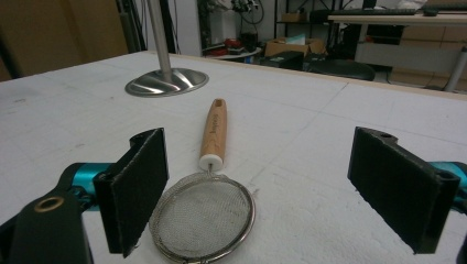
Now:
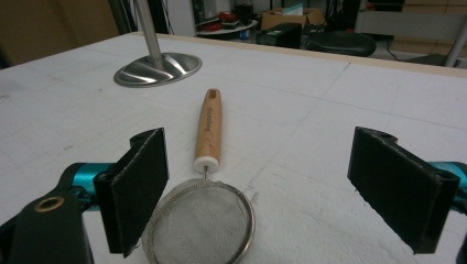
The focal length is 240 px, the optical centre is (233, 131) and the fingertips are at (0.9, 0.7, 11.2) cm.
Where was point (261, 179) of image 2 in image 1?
[262, 178]
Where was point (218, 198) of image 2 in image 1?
[221, 191]
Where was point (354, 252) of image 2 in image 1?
[348, 242]
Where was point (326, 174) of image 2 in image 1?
[324, 175]
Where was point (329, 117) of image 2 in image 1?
[328, 127]
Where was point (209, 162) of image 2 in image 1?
[214, 159]
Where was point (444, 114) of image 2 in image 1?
[435, 129]
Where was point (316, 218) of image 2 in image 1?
[313, 212]
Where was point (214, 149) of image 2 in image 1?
[218, 148]
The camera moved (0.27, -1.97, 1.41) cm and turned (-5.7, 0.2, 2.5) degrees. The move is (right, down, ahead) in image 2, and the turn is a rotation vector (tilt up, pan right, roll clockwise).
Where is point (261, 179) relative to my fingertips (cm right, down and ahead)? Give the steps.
In image 1: (262, 178)
Lens distortion: small
With the camera's turn undone = (262, 178) rotated by (5.7, -0.2, -2.5) degrees = (262, 152)
Shift in y = 152 - 179 = -27 px
Pixels from centre = 152 - 131 = 21 px
Depth = (focal length * move down - pixels from centre * move ahead) / shift = (240 * (-1.97) - 21 * 1.41) / (-27) = (-472.8 - 29.61) / (-27) = -502.41 / (-27) = 18.6 cm
Right of the camera = (x - centre x) * depth / focal length = (261 - 233) * 18.6 / 240 = 2.2 cm
Down from the camera = (y - centre y) * depth / focal length = (179 - 131) * 18.6 / 240 = 3.7 cm
Offset = (right, down, depth) - fingertips = (2.2, 3.7, 18.6) - (0.9, 0.7, 11.2) = (1.3, 3.0, 7.4) cm
Would the fingertips close on that exact spot? no
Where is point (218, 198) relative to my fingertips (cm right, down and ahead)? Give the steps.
In image 1: (221, 191)
Lens distortion: small
With the camera's turn undone = (221, 191) rotated by (5.7, -0.2, -2.5) degrees = (222, 167)
Shift in y = 167 - 198 = -31 px
Pixels from centre = 167 - 131 = 36 px
Depth = (focal length * move down - pixels from centre * move ahead) / shift = (240 * (-1.97) - 36 * 1.41) / (-31) = (-472.8 - 50.76) / (-31) = -523.56 / (-31) = 16.9 cm
Right of the camera = (x - centre x) * depth / focal length = (218 - 233) * 16.9 / 240 = -1.1 cm
Down from the camera = (y - centre y) * depth / focal length = (198 - 131) * 16.9 / 240 = 4.7 cm
Offset = (right, down, depth) - fingertips = (-1.1, 4.7, 16.9) - (0.9, 0.7, 11.2) = (-2.0, 4.0, 5.7) cm
Would the fingertips close on that exact spot? no
